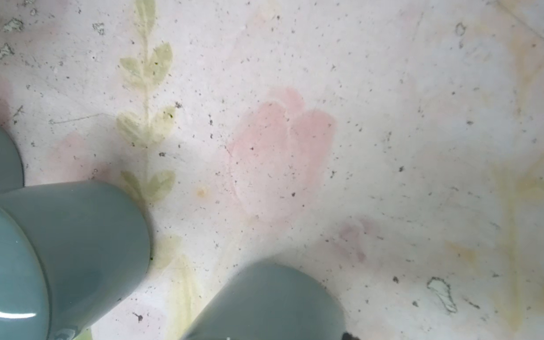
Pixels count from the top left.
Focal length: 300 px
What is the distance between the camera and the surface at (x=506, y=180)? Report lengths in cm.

14.3

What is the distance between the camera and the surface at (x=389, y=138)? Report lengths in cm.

15.1

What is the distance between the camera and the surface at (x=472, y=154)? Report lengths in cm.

14.5

